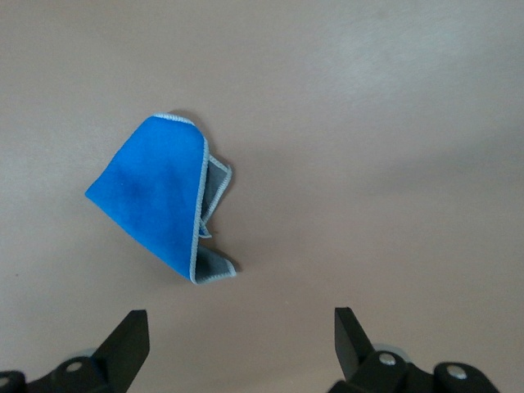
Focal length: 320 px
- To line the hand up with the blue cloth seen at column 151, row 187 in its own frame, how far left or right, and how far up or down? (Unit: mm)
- left by 108 millimetres, up by 49 millimetres
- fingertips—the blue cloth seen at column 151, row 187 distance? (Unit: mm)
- 220 millimetres
